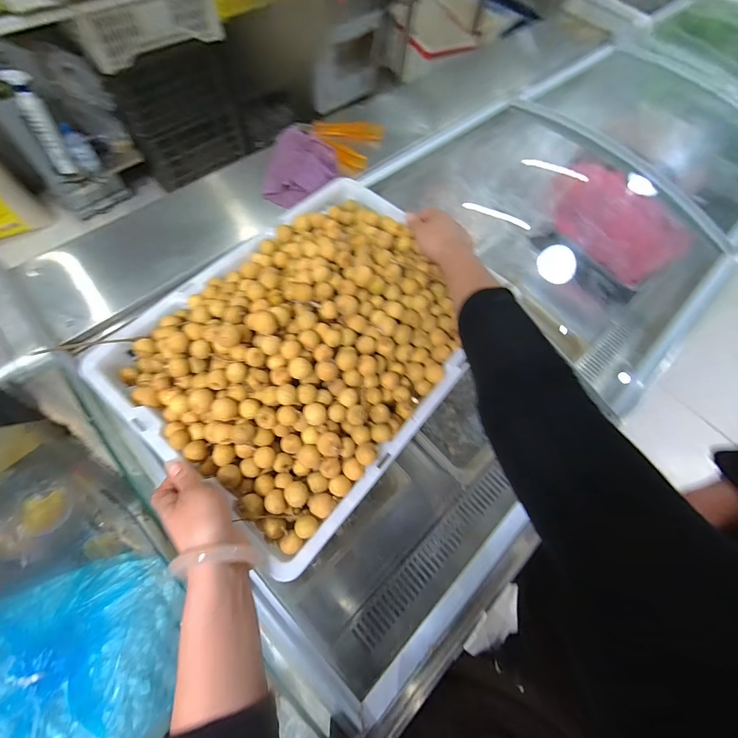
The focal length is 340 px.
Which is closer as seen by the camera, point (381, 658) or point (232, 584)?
point (232, 584)

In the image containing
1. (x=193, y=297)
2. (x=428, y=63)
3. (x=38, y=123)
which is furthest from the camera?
(x=428, y=63)

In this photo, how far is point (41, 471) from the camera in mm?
520

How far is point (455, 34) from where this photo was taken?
5.665 feet

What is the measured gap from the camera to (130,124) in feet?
4.538

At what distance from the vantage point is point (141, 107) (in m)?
1.364

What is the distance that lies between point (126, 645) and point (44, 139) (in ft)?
5.418

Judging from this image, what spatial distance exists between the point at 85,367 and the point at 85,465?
0.271 meters

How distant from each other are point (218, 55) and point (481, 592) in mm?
2033

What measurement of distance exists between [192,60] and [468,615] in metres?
2.011

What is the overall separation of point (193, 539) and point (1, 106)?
1.693 meters

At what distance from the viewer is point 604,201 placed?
3.112 feet

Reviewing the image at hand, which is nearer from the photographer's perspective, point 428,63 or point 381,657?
point 381,657

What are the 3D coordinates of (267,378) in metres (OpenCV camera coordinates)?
(-0.110, 0.010, 0.373)

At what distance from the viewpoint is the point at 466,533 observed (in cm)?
67.6

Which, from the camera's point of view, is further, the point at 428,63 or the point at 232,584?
the point at 428,63

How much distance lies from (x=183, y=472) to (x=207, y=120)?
1848mm

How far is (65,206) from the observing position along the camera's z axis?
4.975 ft

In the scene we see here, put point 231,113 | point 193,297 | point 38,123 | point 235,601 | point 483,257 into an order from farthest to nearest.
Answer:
1. point 231,113
2. point 38,123
3. point 483,257
4. point 193,297
5. point 235,601

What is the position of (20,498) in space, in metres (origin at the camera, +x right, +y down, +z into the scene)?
(-0.511, 0.190, 0.504)

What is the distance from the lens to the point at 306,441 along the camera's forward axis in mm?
366

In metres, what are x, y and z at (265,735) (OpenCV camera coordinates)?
(-0.079, 0.279, 0.262)

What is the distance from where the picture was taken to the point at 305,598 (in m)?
0.636
